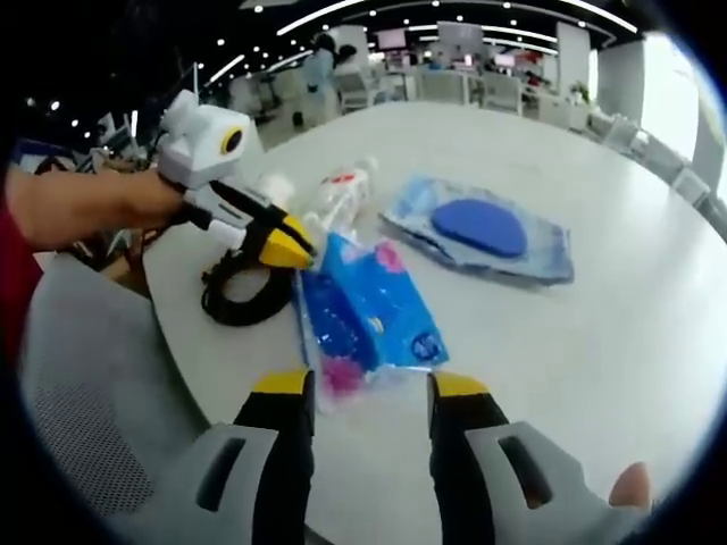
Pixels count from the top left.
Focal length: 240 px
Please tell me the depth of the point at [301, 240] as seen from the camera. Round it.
approx. 22 cm
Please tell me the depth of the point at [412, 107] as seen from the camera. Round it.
approx. 83 cm
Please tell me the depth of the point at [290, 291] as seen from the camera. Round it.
approx. 23 cm
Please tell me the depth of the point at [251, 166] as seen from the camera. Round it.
approx. 57 cm
